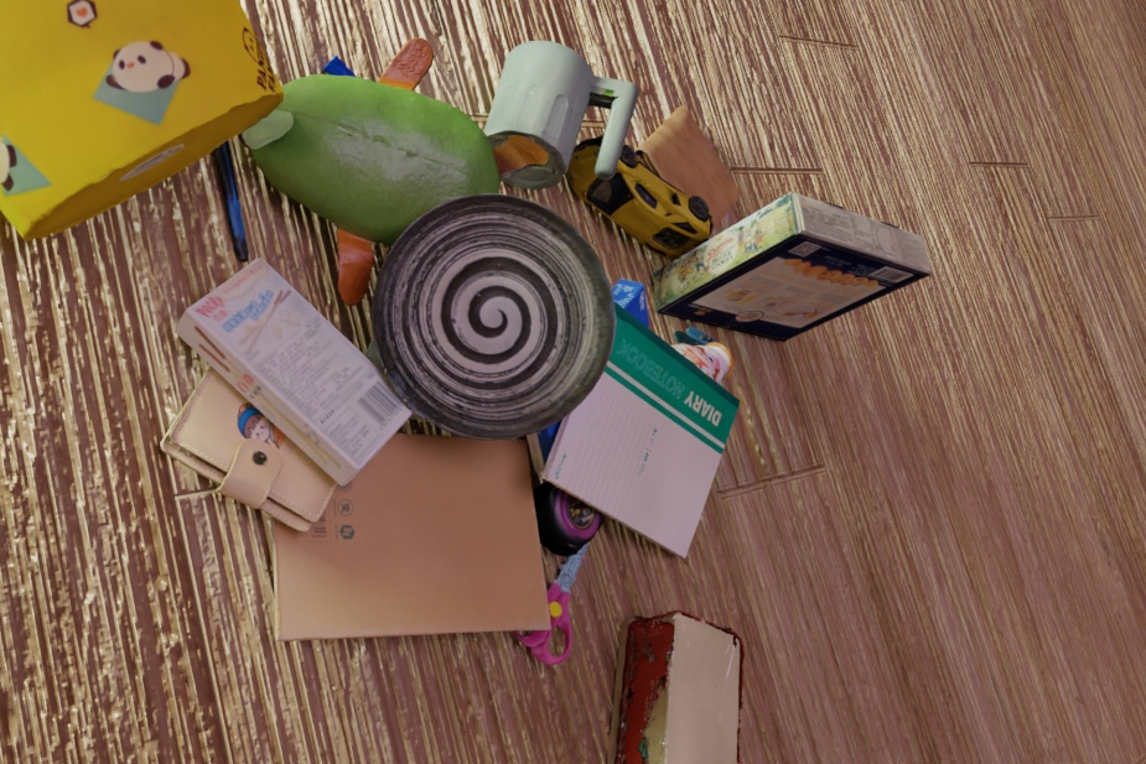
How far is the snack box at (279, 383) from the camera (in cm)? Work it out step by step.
Edges: (212, 290), (379, 451)
Real span: about 15.9 cm
Span in the image = sqrt((379 - 212)^2 + (451 - 290)^2) = 232 px
Focal length: about 1140 px
Depth = focal length * real span / span in the image = 1140 * 15.9 / 232 = 78.1 cm
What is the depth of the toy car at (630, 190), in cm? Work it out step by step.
Edges: (575, 148), (703, 241)
Real span: about 14.6 cm
Span in the image = sqrt((703 - 575)^2 + (241 - 148)^2) = 158 px
Depth = focal length * real span / span in the image = 1140 * 14.6 / 158 = 105.3 cm
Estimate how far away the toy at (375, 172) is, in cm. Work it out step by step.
Edges: (337, 291), (532, 138)
Real span: about 18.9 cm
Span in the image = sqrt((532 - 337)^2 + (291 - 138)^2) = 248 px
Depth = focal length * real span / span in the image = 1140 * 18.9 / 248 = 86.9 cm
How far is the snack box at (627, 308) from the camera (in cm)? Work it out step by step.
Edges: (643, 283), (540, 472)
Real span: about 17.2 cm
Span in the image = sqrt((643 - 540)^2 + (472 - 283)^2) = 215 px
Depth = focal length * real span / span in the image = 1140 * 17.2 / 215 = 91.2 cm
